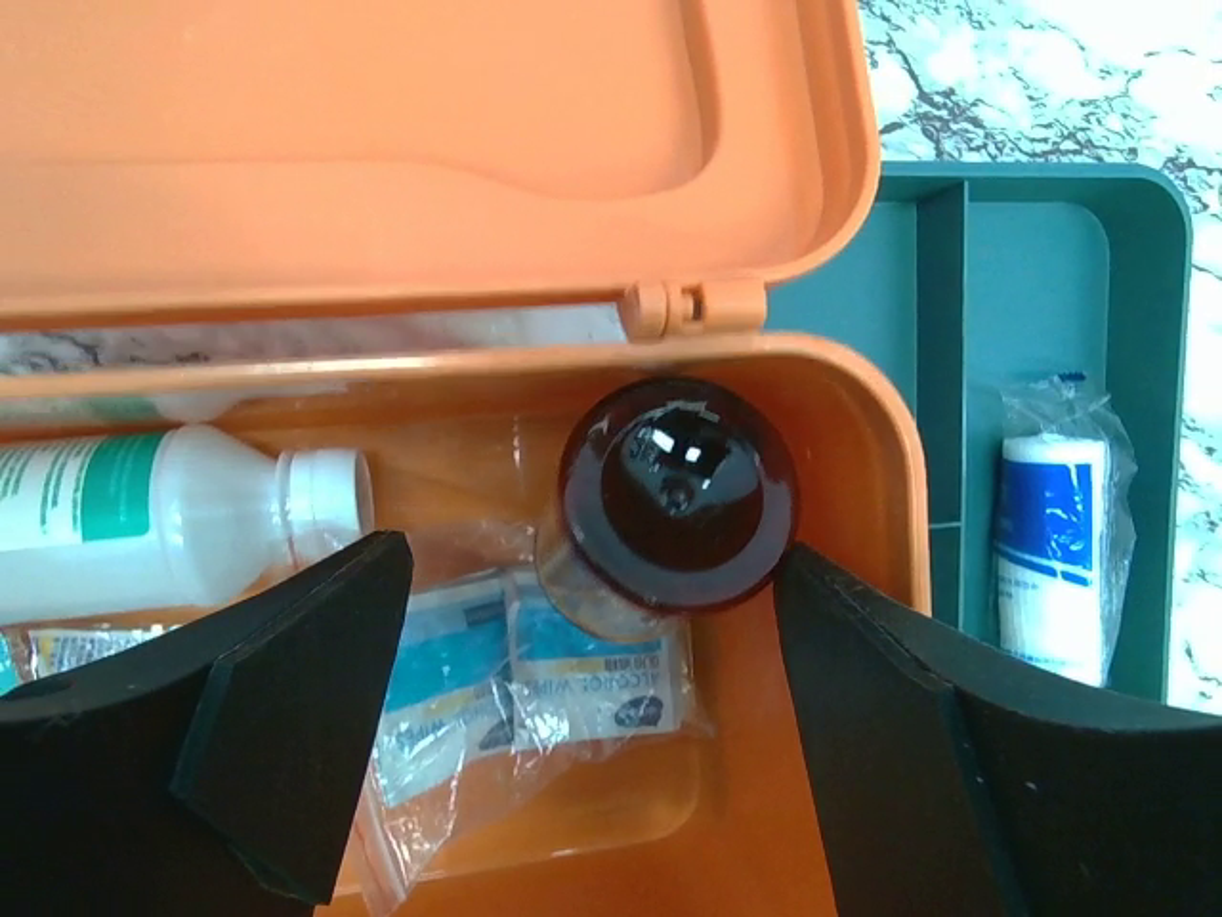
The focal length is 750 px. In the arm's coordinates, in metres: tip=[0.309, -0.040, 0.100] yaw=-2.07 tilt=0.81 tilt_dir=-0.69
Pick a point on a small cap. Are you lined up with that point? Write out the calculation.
Small cap: at (329, 491)
Where the gripper would land, going straight down: (584, 561)
Gap right in the picture ≈ -0.056 m
Gap up in the picture ≈ 0.011 m
Picture right, in the arm's axes = (cos(yaw), sin(yaw)) = (cos(-2.07), sin(-2.07)) = (-0.479, -0.878)
Picture up, in the arm's axes = (-sin(yaw), cos(yaw)) = (0.878, -0.479)
Move = gap right × picture right + gap up × picture up = -0.056 × (-0.479, -0.878) + 0.011 × (0.878, -0.479) = (0.036, 0.044) m
Target = tip + move = (0.309, -0.040) + (0.036, 0.044) = (0.345, 0.004) m
Length of the move = √(0.036² + 0.044²) = 0.057 m
Lined up (within 0.02 m)? 0.057 ≥ 0.02, so no
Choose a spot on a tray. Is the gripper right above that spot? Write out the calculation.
Tray: at (990, 276)
Where the gripper would land, going straight down: (584, 561)
Gap right in the picture ≈ 0.151 m
Gap up in the picture ≈ 0.074 m
Picture right, in the arm's axes = (cos(yaw), sin(yaw)) = (cos(-2.07), sin(-2.07)) = (-0.479, -0.878)
Picture up, in the arm's axes = (-sin(yaw), cos(yaw)) = (0.878, -0.479)
Move = gap right × picture right + gap up × picture up = 0.151 × (-0.479, -0.878) + 0.074 × (0.878, -0.479) = (-0.007, -0.168) m
Target = tip + move = (0.309, -0.040) + (-0.007, -0.168) = (0.302, -0.208) m
Length of the move = √((-0.007)² + (-0.168)²) = 0.168 m
Lined up (within 0.02 m)? 0.168 ≥ 0.02, so no
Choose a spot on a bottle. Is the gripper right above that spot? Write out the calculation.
Bottle: at (149, 520)
Where the gripper would land, going straight down: (584, 561)
Gap right in the picture ≈ -0.095 m
Gap up in the picture ≈ 0.005 m
Picture right, in the arm's axes = (cos(yaw), sin(yaw)) = (cos(-2.07), sin(-2.07)) = (-0.479, -0.878)
Picture up, in the arm's axes = (-sin(yaw), cos(yaw)) = (0.878, -0.479)
Move = gap right × picture right + gap up × picture up = -0.095 × (-0.479, -0.878) + 0.005 × (0.878, -0.479) = (0.050, 0.081) m
Target = tip + move = (0.309, -0.040) + (0.050, 0.081) = (0.359, 0.041) m
Length of the move = √(0.050² + 0.081²) = 0.095 m
Lined up (within 0.02 m)? 0.095 ≥ 0.02, so no
